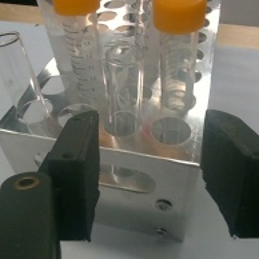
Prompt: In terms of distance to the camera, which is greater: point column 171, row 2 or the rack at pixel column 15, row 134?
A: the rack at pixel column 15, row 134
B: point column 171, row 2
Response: A: the rack at pixel column 15, row 134

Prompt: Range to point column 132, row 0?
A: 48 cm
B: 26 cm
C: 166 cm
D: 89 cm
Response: B: 26 cm

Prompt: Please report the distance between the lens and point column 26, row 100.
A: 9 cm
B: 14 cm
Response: B: 14 cm

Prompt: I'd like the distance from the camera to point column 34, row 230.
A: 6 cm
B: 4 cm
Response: A: 6 cm

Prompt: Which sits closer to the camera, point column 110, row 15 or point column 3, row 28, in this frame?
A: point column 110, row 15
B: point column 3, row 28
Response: A: point column 110, row 15

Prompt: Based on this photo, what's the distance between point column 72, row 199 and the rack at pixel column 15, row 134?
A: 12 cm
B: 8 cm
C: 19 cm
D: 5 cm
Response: B: 8 cm

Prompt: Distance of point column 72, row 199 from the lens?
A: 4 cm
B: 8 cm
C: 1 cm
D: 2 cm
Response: B: 8 cm

